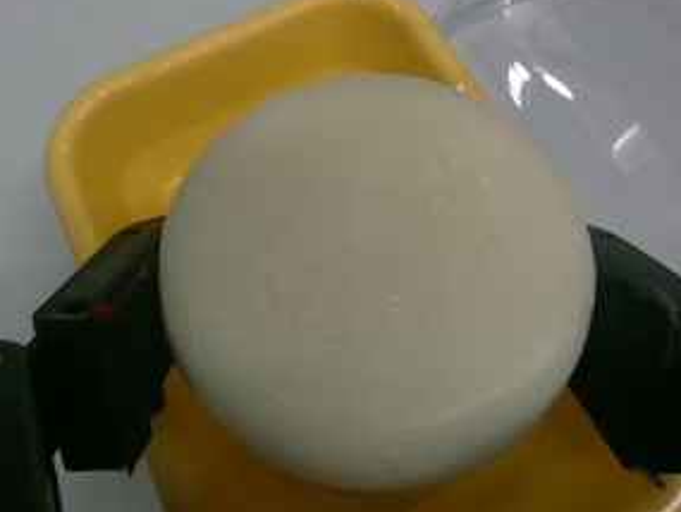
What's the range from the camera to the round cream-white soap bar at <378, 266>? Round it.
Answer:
About 3 inches.
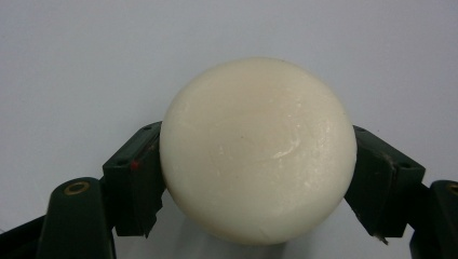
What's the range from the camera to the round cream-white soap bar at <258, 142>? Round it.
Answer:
About 3 inches.
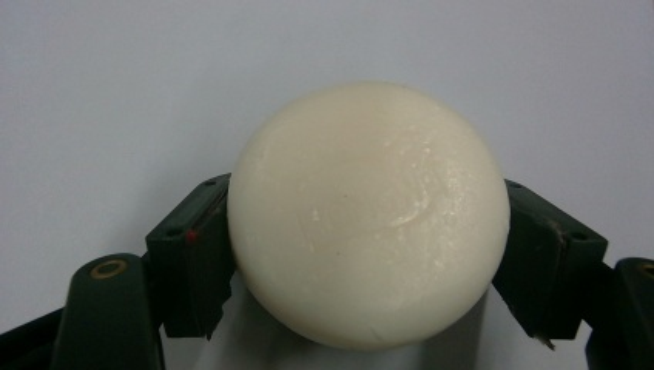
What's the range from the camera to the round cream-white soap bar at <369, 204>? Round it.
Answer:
About 3 inches.
